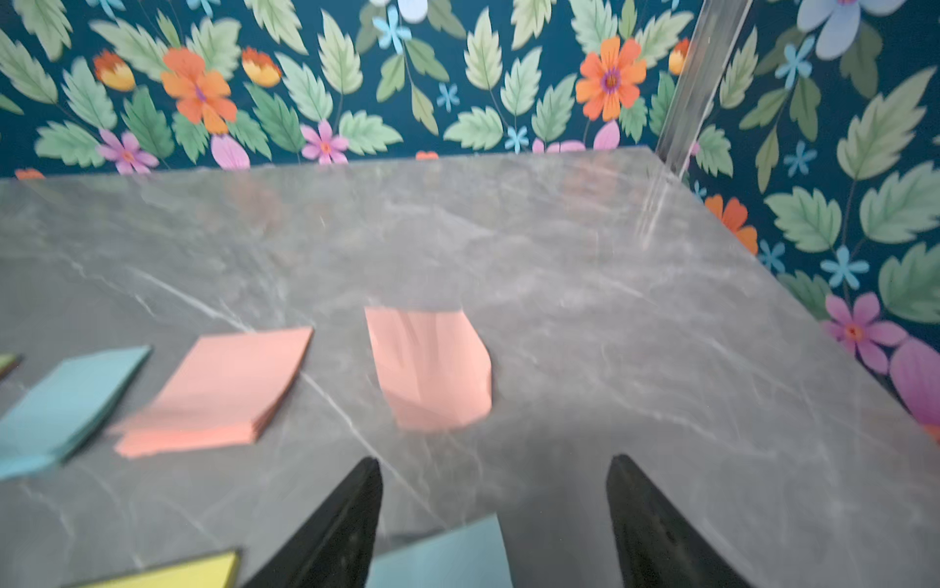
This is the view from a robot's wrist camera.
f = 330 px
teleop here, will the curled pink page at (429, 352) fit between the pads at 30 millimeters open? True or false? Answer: False
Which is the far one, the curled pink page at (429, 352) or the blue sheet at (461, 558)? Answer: The curled pink page
